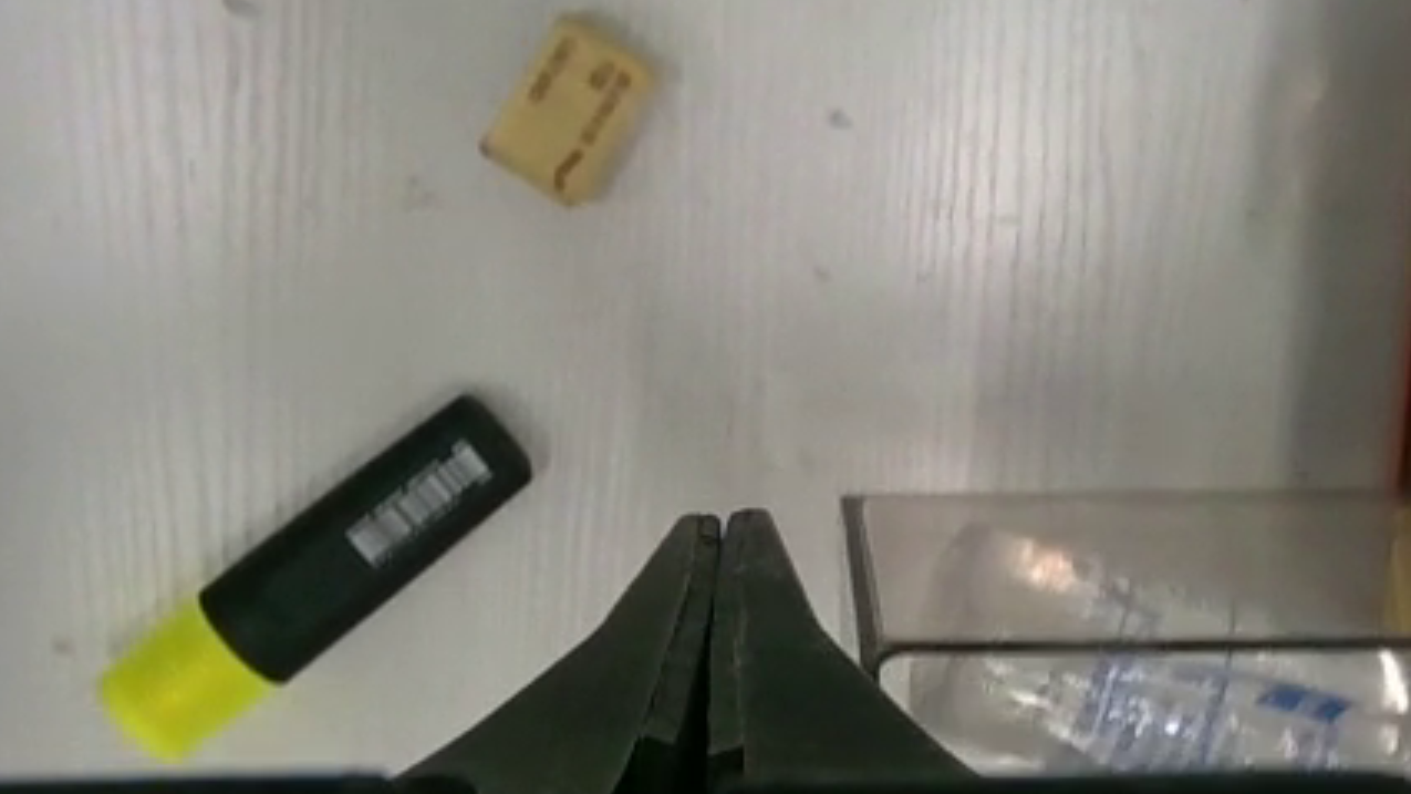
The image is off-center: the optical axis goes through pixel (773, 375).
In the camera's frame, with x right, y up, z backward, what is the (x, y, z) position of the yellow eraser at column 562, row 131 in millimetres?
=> (-42, 48, -259)
